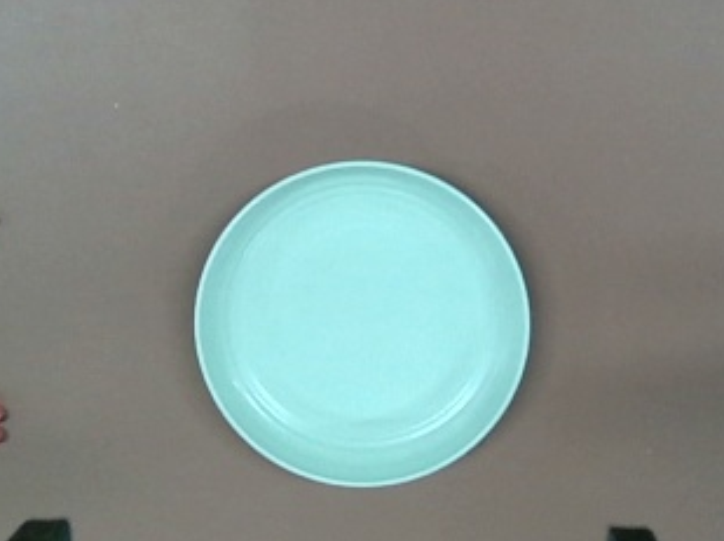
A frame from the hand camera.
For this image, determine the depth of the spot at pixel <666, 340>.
55.6 centimeters
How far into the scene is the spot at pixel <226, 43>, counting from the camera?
53.8 centimeters
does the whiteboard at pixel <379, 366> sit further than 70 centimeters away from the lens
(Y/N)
Not in frame
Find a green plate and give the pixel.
<359, 324>
